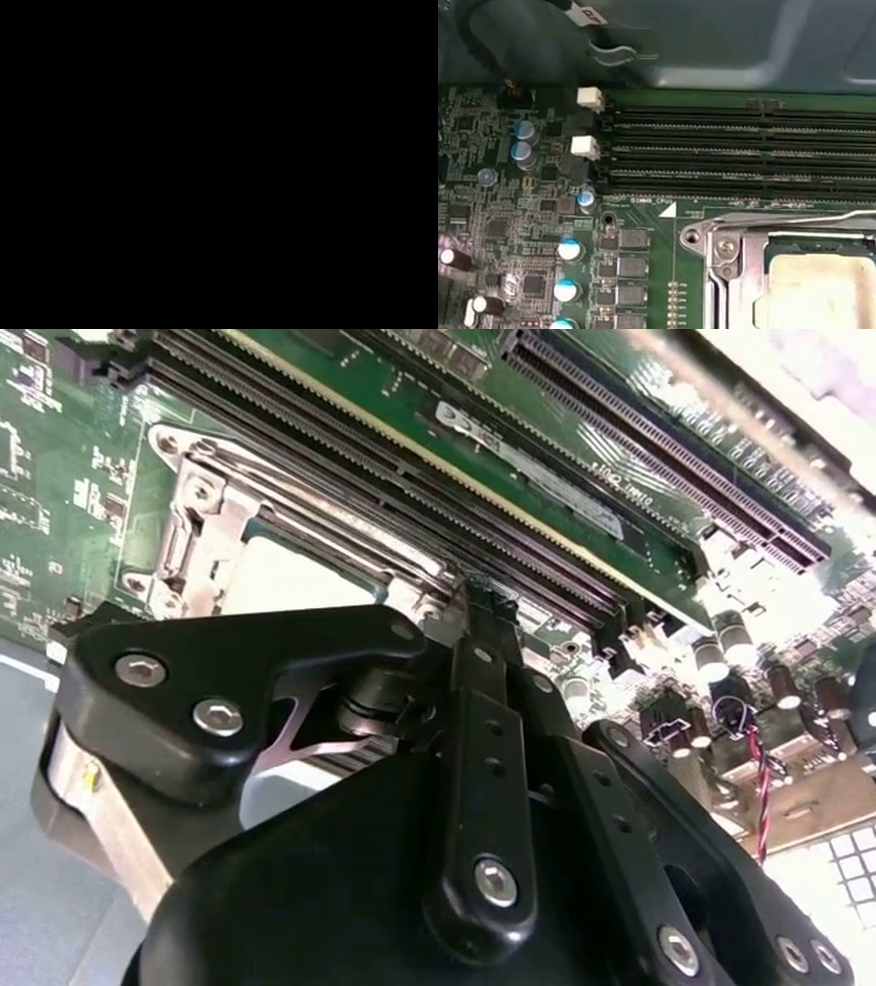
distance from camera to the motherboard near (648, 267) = 7 inches
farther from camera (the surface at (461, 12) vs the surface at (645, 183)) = the surface at (645, 183)
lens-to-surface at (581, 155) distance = 7 inches
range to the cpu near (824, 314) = 6 inches
